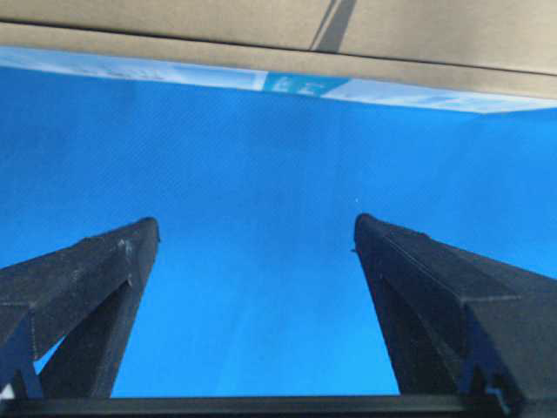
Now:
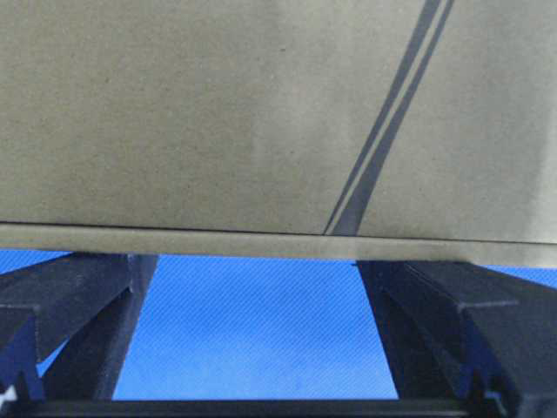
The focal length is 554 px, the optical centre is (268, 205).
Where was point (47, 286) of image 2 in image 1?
on the gripper
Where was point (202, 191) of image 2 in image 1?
out of view
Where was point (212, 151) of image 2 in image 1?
out of view
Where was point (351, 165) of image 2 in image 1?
out of view
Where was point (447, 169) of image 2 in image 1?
out of view
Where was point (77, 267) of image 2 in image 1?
on the gripper
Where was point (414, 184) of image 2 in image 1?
out of view
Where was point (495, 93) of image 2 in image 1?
out of view
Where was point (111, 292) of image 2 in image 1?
on the gripper
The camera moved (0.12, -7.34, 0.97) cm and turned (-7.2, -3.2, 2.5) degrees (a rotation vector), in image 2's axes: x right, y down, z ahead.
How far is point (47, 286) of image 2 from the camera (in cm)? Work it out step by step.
In image 1: it moves with the camera, so can't triangulate
Depth ≈ 9.7 cm
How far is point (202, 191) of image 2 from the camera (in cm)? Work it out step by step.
In image 1: out of view, so can't triangulate
Depth ≈ 11.2 cm
